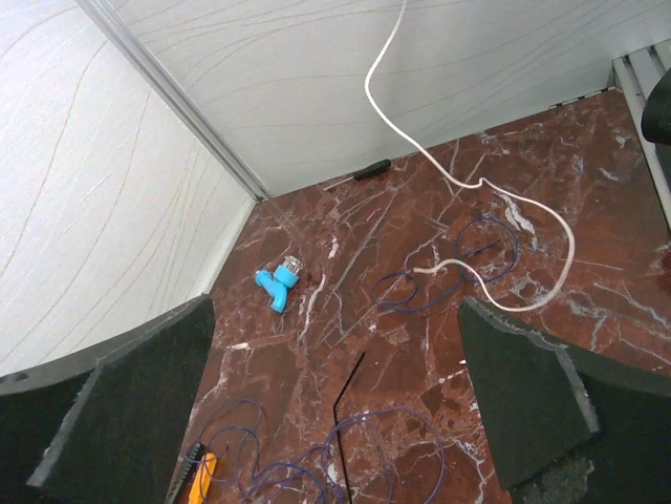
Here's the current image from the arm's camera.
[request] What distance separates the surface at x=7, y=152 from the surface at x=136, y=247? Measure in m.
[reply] 0.224 metres
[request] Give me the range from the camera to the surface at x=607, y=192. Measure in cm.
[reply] About 45.6 centimetres from the camera.
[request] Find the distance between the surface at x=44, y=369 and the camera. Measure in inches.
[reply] Somewhere near 3.3 inches.
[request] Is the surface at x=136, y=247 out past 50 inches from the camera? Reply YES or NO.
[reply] NO
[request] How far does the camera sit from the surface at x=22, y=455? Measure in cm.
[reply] 6.0 centimetres from the camera.
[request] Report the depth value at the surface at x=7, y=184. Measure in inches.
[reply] Close to 22.2 inches.
